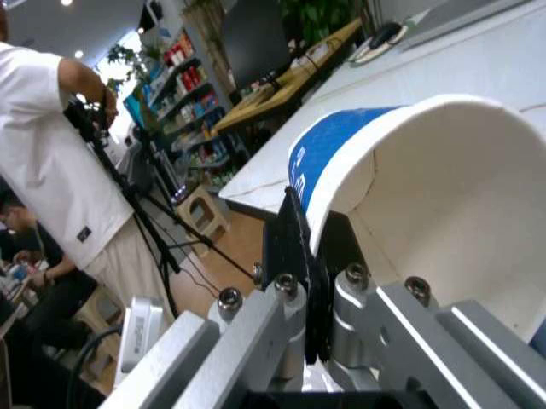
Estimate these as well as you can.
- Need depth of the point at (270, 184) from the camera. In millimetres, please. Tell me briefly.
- The estimated depth of the point at (270, 184) from the camera is 660 mm.
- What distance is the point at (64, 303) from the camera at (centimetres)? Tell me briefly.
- The depth of the point at (64, 303) is 196.3 cm.
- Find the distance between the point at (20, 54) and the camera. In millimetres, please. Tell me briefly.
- The estimated depth of the point at (20, 54) from the camera is 886 mm.
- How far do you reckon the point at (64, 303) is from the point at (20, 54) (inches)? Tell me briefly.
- The real-world distance between the point at (64, 303) and the point at (20, 54) is approximately 61.4 in.
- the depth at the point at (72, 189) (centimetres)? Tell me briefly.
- Along the camera's viewing axis, the point at (72, 189) is 99.2 cm out.
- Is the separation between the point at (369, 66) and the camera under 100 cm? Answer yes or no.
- Yes.
